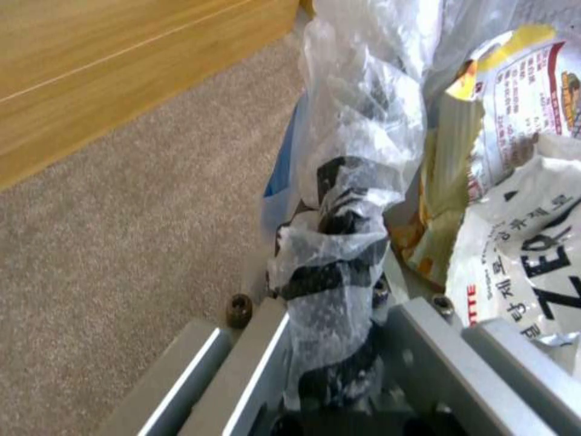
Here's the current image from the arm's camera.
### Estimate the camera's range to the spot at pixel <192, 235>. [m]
0.389 m, roughly.

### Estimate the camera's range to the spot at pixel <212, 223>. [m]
0.405 m, roughly.

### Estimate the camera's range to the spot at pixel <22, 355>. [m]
0.283 m, roughly.

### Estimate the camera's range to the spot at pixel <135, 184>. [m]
0.390 m, roughly.

